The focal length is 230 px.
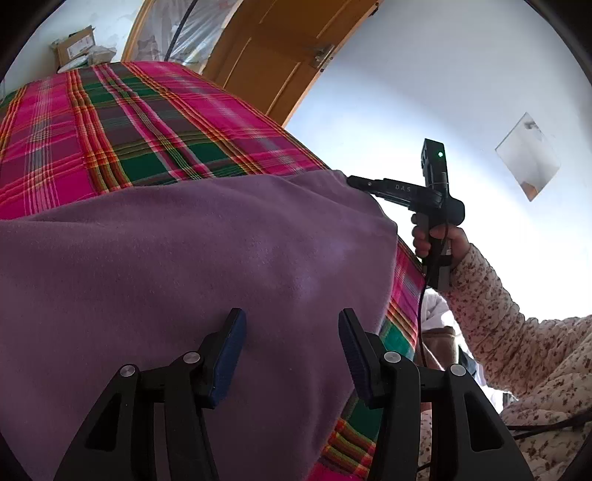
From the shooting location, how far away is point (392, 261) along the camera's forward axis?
0.243 meters

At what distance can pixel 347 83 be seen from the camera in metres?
1.101

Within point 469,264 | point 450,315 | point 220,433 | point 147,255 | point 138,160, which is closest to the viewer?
point 220,433

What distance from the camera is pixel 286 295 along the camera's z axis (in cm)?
14.4

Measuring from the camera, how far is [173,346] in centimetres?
9.6

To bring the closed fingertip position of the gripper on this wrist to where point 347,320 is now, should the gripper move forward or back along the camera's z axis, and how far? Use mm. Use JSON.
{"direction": "back", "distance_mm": 28}

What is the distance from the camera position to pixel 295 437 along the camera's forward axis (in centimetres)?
9.3

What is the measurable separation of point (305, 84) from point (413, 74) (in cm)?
65.9

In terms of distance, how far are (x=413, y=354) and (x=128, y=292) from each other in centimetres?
24.9

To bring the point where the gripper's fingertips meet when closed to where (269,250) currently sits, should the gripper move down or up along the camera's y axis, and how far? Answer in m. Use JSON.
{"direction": "up", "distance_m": 0.037}

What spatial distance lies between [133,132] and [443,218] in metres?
0.391

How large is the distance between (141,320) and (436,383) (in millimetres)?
134

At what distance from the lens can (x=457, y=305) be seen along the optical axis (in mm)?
274

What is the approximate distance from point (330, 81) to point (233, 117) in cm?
126.0

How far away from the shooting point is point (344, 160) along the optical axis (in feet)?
4.517

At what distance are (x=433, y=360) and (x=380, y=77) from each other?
4.759ft

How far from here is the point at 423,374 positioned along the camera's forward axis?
0.221ft

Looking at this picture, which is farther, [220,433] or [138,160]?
[138,160]

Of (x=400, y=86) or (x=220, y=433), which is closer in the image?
(x=220, y=433)

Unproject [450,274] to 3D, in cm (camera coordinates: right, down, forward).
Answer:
(23.2, 3.0, 28.4)

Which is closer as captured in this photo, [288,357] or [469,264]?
[288,357]

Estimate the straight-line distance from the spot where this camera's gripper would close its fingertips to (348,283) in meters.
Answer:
0.070

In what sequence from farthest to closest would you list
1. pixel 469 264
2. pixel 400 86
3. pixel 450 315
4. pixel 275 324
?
pixel 400 86
pixel 450 315
pixel 469 264
pixel 275 324

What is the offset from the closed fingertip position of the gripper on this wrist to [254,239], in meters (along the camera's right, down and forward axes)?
(-0.028, -0.045, 0.028)

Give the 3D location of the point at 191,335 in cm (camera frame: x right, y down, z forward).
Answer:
(-5.3, 4.2, 10.4)

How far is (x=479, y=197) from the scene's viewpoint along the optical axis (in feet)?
3.376

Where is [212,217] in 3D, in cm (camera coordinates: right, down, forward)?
(-5.7, -2.6, 15.0)
